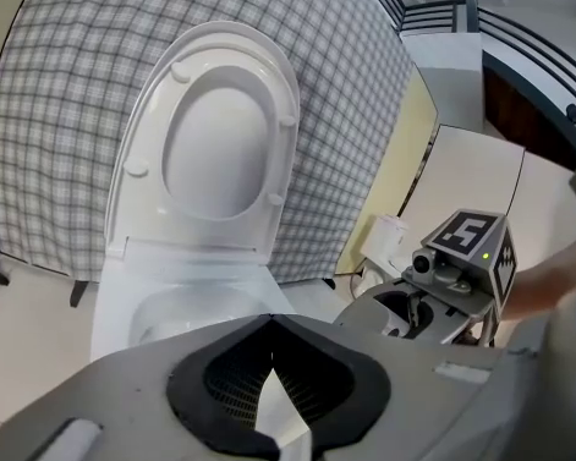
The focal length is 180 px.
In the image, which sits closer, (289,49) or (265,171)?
(265,171)

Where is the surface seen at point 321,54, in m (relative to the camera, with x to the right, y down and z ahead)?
(0.160, -0.711, 0.571)

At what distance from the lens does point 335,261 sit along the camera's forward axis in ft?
4.506

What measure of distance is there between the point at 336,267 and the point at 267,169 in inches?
46.38

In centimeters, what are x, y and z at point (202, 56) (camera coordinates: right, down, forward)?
(-15.0, -32.6, 23.7)

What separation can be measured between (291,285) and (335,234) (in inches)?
17.57

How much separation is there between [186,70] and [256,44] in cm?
21.9

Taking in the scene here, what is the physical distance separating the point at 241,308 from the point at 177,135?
40.5cm

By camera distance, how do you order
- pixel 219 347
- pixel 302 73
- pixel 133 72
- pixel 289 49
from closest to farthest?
1. pixel 219 347
2. pixel 133 72
3. pixel 289 49
4. pixel 302 73

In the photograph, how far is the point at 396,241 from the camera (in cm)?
126.3

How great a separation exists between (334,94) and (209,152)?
671 mm

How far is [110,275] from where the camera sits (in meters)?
0.234

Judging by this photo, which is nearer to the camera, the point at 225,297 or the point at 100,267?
the point at 225,297

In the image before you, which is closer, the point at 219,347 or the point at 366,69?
the point at 219,347

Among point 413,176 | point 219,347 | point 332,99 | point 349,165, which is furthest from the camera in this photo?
point 413,176

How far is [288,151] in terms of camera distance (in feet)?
1.397

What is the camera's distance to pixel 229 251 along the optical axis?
426 mm

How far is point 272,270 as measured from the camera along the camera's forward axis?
101.3cm

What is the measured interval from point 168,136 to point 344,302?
139.7 cm

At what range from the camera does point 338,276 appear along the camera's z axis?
158.0 centimetres

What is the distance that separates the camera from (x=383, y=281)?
51.94 inches

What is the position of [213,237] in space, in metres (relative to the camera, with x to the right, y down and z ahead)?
(-0.165, 0.018, 0.390)

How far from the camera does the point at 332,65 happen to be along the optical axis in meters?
0.623
